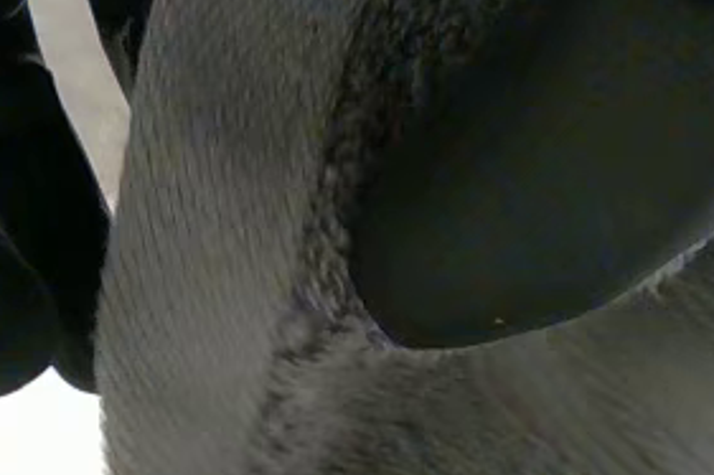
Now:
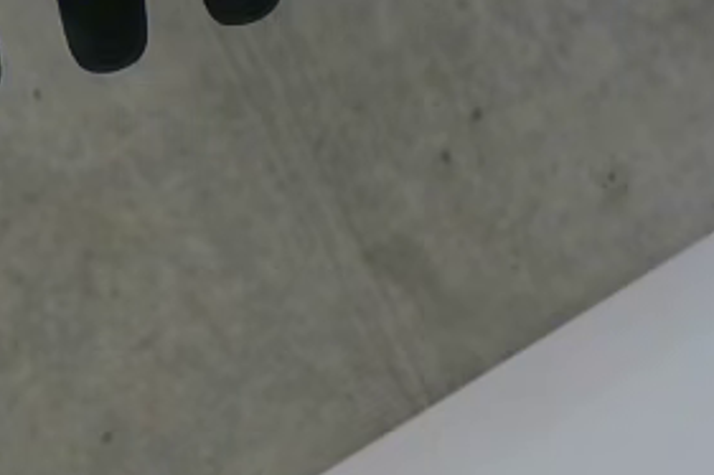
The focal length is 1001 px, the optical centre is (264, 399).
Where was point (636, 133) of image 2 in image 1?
out of view
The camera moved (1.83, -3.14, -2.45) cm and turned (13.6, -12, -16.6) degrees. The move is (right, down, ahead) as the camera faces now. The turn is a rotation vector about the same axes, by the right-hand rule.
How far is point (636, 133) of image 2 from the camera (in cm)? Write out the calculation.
Same point in image 1: out of view, so can't triangulate
Depth ≈ 75.5 cm
